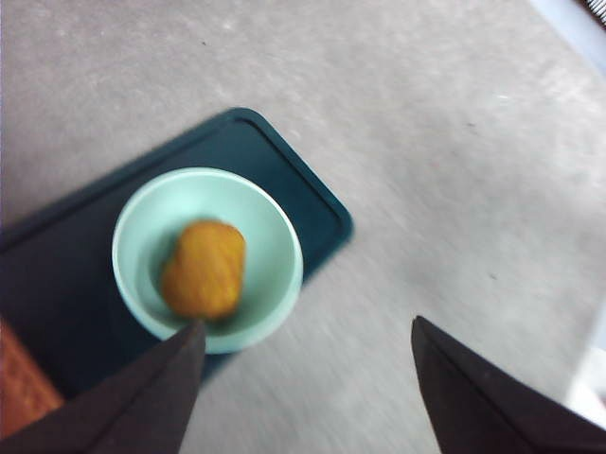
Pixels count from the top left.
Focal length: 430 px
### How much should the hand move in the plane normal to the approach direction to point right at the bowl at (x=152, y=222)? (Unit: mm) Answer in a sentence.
It's 113 mm to the left and 34 mm down in the gripper's frame.

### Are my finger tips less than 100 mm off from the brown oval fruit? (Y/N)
N

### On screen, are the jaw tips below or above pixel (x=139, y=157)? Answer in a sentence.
The jaw tips appear below pixel (x=139, y=157) in the picture.

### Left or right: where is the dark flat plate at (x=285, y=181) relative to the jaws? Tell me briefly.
I'd say left.

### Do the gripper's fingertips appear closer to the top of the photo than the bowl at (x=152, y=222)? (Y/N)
N.

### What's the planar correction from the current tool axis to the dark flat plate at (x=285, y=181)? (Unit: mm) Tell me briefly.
Shift 24 mm to the left and 27 mm down.

